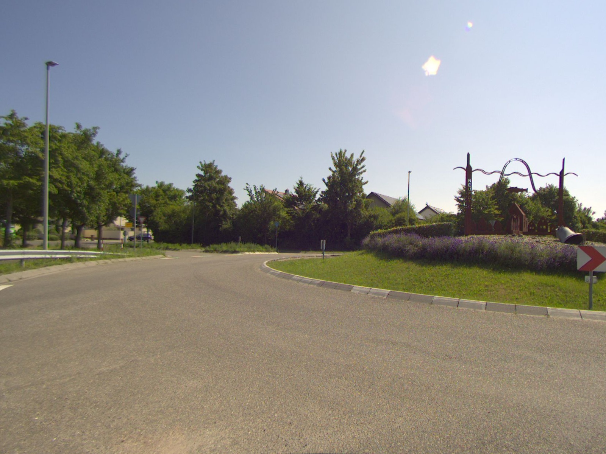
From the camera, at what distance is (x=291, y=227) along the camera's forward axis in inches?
1725

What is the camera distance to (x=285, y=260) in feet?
57.1

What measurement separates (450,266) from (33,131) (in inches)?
879

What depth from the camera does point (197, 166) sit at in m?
51.3

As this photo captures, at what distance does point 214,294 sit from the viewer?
827 cm

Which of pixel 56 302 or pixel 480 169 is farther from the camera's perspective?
pixel 480 169

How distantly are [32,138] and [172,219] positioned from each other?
123ft

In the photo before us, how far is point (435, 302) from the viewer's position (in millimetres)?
7463

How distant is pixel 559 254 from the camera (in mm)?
9924

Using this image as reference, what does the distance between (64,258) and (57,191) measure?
36.6ft

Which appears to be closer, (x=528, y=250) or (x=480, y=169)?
(x=528, y=250)

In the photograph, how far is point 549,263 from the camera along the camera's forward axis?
32.8 feet

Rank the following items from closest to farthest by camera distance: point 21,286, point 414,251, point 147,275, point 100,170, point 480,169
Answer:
point 21,286 < point 147,275 < point 414,251 < point 480,169 < point 100,170

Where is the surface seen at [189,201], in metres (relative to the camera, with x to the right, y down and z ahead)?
(-16.70, -3.64, 56.14)

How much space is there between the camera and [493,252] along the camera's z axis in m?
10.8

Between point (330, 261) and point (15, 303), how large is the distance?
10.0 metres

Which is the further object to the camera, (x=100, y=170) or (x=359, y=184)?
(x=359, y=184)

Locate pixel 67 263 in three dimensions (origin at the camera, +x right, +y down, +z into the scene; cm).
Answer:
(-911, 134, 1500)

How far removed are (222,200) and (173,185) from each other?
63.0 feet

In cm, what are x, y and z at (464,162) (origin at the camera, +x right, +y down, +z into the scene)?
(720, -276, 1620)

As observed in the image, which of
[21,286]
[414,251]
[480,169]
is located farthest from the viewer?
[480,169]

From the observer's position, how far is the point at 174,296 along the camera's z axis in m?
8.11

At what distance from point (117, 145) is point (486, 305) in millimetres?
36708
